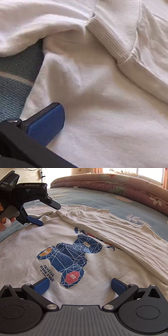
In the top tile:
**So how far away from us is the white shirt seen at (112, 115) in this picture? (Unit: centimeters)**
17.5

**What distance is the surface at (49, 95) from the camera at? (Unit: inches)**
5.9

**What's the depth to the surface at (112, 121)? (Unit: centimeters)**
17.3

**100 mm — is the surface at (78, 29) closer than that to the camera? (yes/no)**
no

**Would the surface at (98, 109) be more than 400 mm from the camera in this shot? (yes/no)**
no

